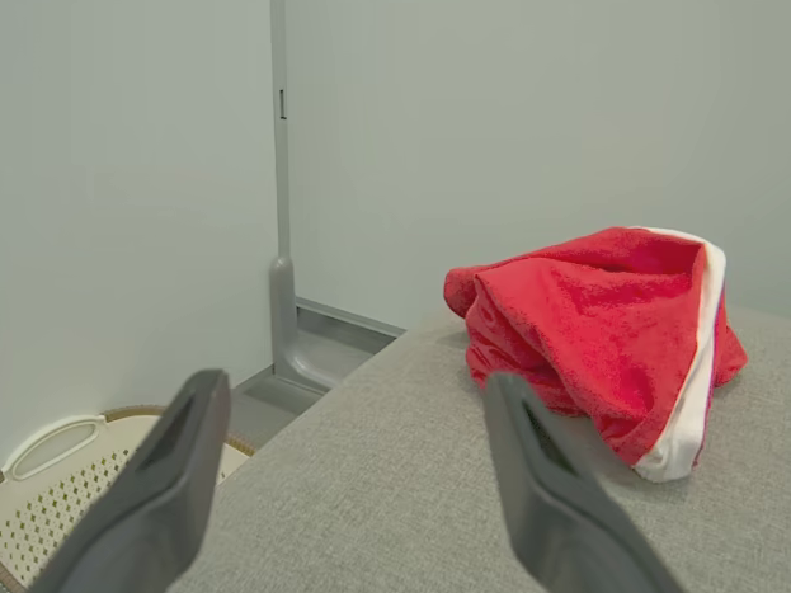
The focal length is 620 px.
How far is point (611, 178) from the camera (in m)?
0.784
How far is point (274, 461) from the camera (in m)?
0.340
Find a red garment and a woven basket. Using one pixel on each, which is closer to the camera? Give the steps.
Red garment: at (594, 313), depth ≈ 33.5 cm
Woven basket: at (24, 507), depth ≈ 61.8 cm
Depths: 33.5 < 61.8
Answer: red garment
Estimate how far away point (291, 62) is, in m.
0.951
